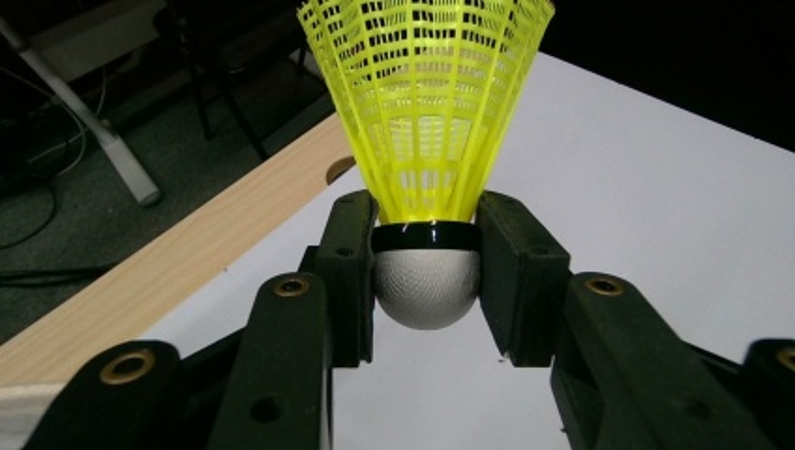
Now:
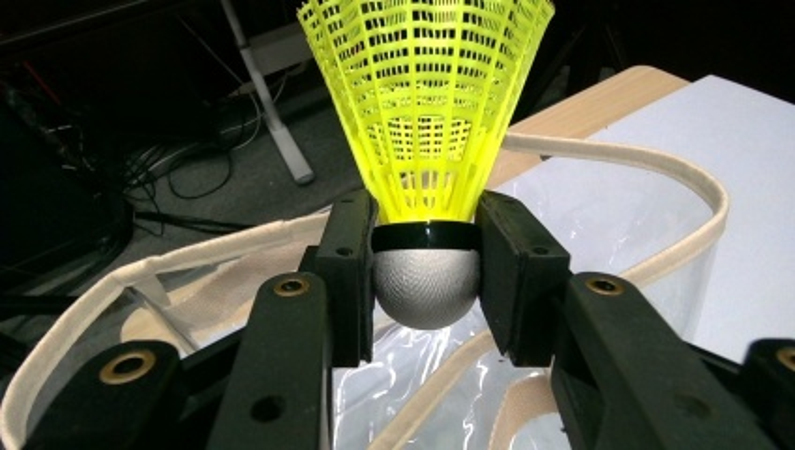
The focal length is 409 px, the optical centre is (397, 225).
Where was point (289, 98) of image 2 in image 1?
[123, 101]
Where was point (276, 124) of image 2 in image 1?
[105, 137]
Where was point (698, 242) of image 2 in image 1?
out of view
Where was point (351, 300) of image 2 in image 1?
on the gripper
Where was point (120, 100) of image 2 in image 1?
out of view
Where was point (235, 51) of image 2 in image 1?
[24, 52]
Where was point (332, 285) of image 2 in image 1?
on the gripper
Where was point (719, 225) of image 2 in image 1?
out of view
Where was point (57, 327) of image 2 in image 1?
out of view
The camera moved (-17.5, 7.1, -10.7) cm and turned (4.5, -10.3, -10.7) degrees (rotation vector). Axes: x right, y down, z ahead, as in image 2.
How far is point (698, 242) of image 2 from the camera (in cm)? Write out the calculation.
In image 1: out of view, so can't triangulate
Depth by eye ≈ 16.5 cm
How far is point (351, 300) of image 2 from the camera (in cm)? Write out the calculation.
In image 1: it moves with the camera, so can't triangulate
Depth by eye ≈ 7.8 cm
